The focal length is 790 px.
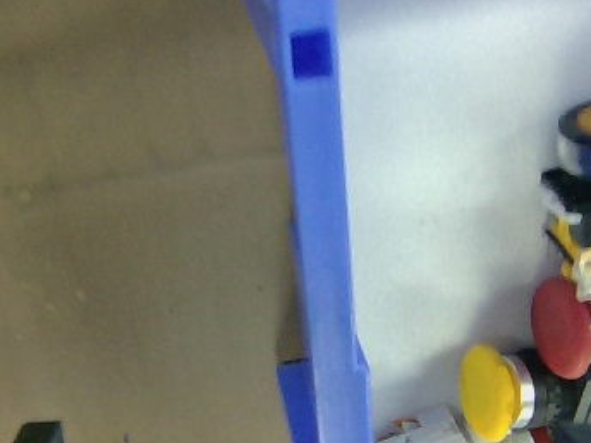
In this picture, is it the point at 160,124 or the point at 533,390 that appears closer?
the point at 160,124

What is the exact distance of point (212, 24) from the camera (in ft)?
0.933

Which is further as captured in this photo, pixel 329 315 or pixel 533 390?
pixel 533 390

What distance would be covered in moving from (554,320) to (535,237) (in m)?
0.036

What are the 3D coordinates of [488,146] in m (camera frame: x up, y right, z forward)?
(0.030, 0.078, 0.328)

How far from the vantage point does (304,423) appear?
352 mm

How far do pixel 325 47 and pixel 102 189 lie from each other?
0.147 meters

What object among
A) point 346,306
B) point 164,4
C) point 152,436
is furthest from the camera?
point 152,436

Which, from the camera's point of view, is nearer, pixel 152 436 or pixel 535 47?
pixel 535 47

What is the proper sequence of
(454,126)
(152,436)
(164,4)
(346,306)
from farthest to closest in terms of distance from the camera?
(152,436) → (454,126) → (164,4) → (346,306)

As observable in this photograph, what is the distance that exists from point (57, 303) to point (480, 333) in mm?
191

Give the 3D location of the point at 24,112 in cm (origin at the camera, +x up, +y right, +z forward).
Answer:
(4.1, -10.1, 28.7)

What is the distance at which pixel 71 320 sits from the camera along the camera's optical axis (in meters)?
0.337

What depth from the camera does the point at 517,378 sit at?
358 millimetres

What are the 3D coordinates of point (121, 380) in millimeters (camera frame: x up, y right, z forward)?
(-72, -79, 358)

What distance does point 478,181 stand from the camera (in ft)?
1.099

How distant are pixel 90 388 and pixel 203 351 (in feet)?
0.178

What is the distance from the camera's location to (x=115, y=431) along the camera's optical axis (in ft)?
1.223

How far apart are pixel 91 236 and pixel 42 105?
5.9 cm

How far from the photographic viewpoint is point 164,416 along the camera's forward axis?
373 mm

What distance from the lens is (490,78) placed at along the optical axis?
0.313 meters

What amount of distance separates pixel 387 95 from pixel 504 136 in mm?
53

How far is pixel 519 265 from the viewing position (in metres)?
0.359
